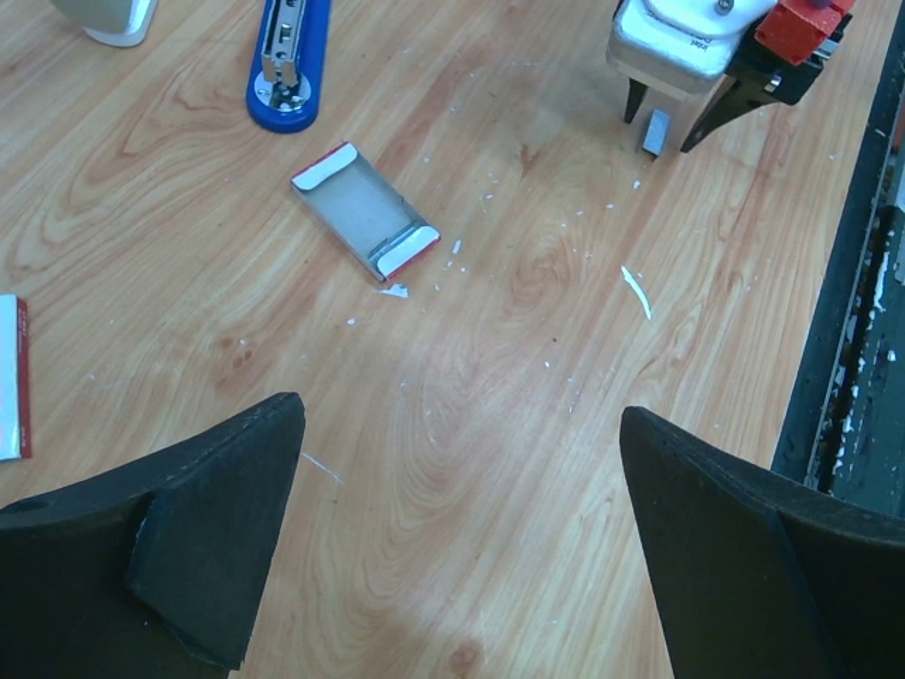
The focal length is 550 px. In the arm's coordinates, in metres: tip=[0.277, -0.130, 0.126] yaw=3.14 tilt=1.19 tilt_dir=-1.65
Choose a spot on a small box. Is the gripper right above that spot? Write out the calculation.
Small box: pixel (14, 311)
Going straight down, the gripper lands at: (410, 459)
Gap right in the picture ≈ -0.169 m
Gap up in the picture ≈ 0.051 m
Picture right, in the arm's axes = (cos(yaw), sin(yaw)) = (cos(3.14), sin(3.14)) = (-1.000, 0.002)
Picture up, in the arm's axes = (-sin(yaw), cos(yaw)) = (-0.002, -1.000)
Move = gap right * picture right + gap up * picture up = -0.169 * (-1.000, 0.002) + 0.051 * (-0.002, -1.000) = (0.169, -0.051) m
Target = tip + move = (0.277, -0.130) + (0.169, -0.051) = (0.446, -0.181) m
Distance to move = sqrt(0.169^2 + (-0.051)^2) = 0.177 m
Lined up (within 0.02 m)? 0.177 >= 0.02, so no
